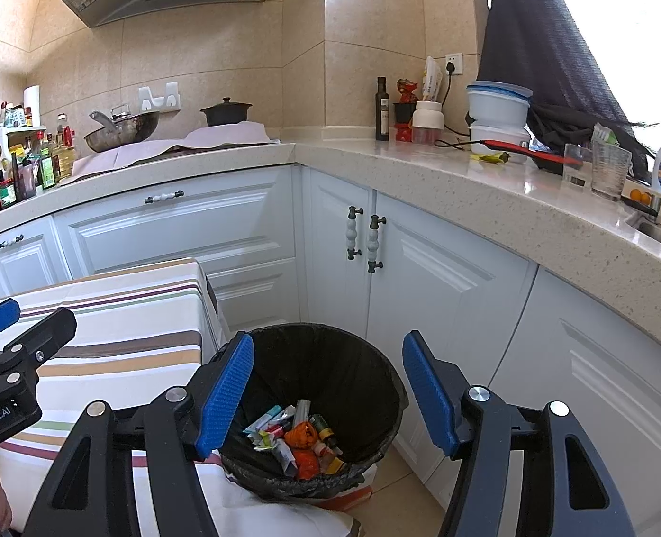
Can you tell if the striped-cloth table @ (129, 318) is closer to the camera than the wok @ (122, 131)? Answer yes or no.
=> yes
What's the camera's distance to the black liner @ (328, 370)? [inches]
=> around 18.7 in
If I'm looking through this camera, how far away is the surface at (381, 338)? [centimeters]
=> around 64.4 cm
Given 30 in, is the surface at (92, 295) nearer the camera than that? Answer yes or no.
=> yes
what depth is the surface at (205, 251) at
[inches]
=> around 33.7 in
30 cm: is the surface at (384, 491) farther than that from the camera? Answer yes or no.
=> yes
